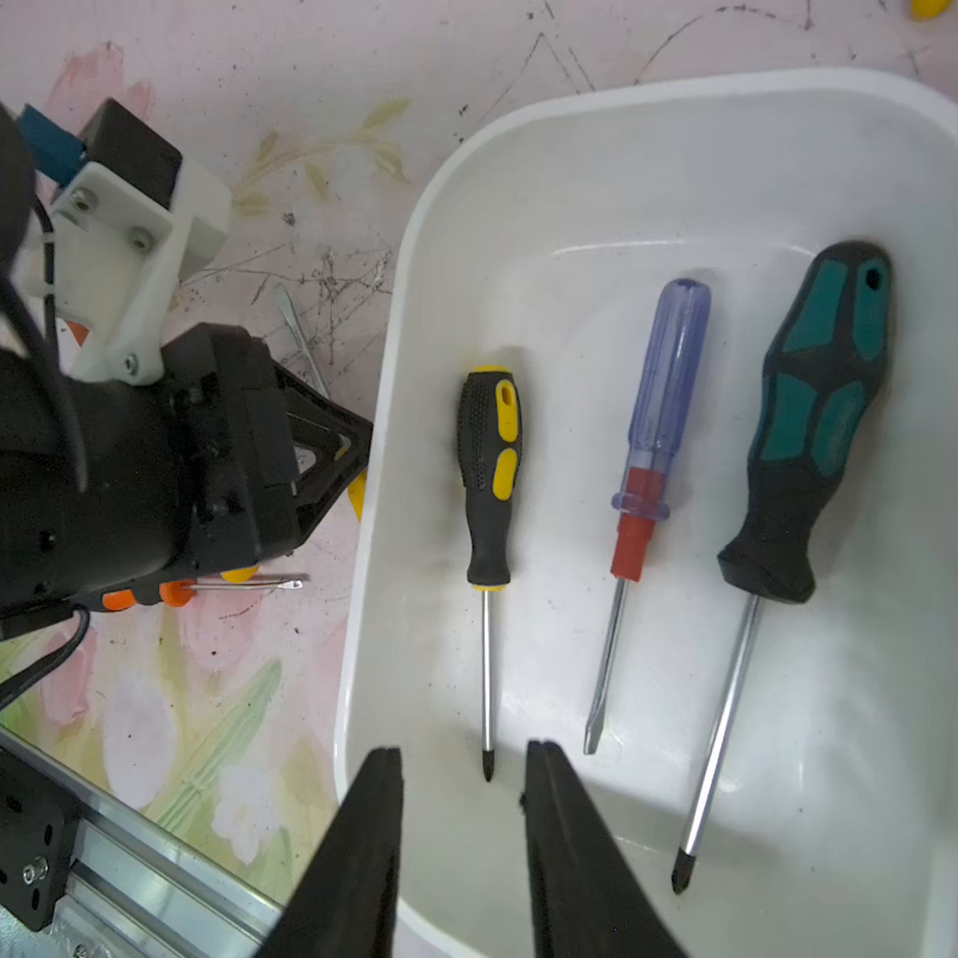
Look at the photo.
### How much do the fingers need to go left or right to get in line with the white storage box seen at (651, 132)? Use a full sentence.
The TCP must translate sideways to align with the white storage box, by 6 cm right.

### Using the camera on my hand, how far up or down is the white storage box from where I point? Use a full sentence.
In the gripper frame, the vertical correction needed to align with the white storage box is 10 cm up.

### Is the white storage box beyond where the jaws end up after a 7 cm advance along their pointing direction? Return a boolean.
true

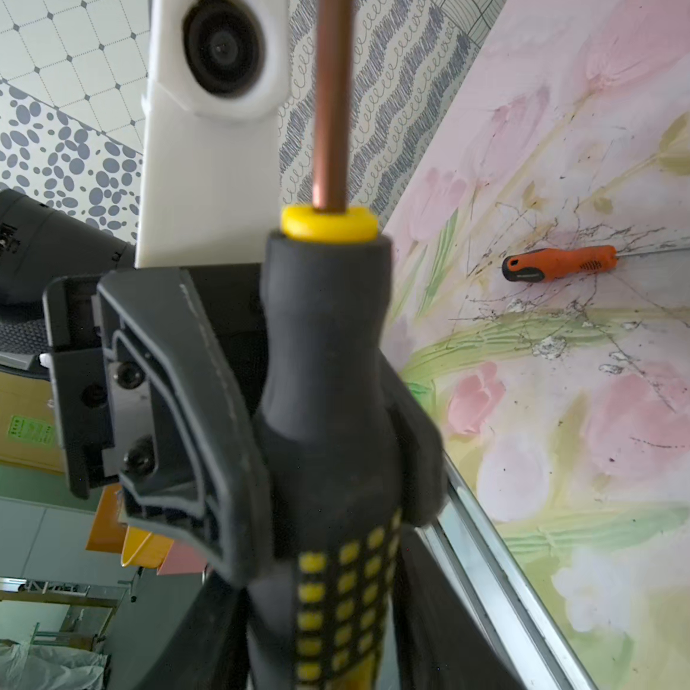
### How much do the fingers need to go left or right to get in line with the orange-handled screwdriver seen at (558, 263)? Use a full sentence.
The TCP must translate sideways to align with the orange-handled screwdriver seen at (558, 263), by 18 cm right.

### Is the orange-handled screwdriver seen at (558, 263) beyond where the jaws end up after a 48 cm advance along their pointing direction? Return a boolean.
false

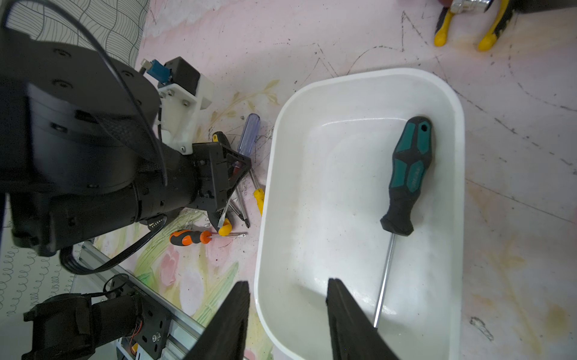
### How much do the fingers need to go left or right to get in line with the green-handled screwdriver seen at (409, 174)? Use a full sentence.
The TCP must translate sideways to align with the green-handled screwdriver seen at (409, 174), by 11 cm right.

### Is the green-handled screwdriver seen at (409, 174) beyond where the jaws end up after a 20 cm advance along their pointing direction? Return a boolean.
false

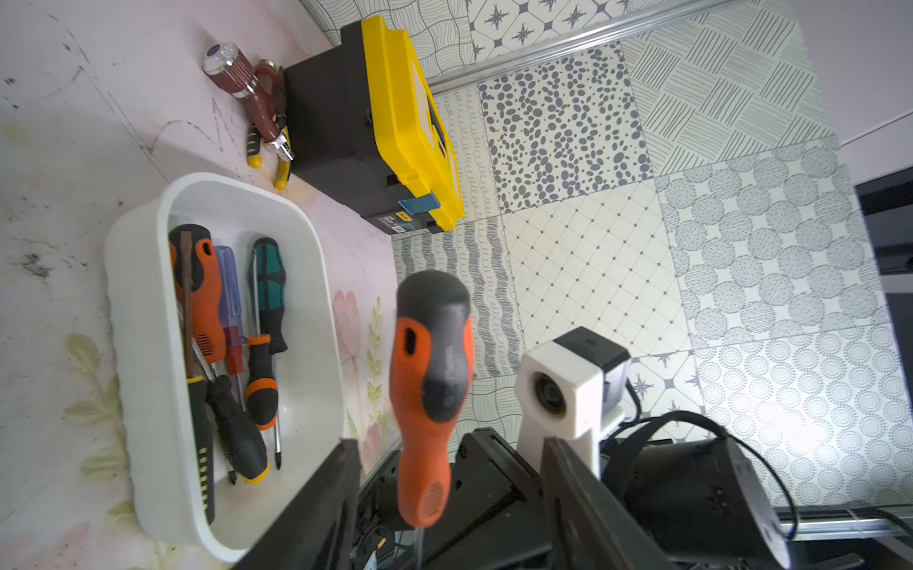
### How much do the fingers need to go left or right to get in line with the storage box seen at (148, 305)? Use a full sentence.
The TCP must translate sideways to align with the storage box seen at (148, 305), by 18 cm left.

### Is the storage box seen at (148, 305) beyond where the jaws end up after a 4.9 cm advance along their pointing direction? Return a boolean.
true

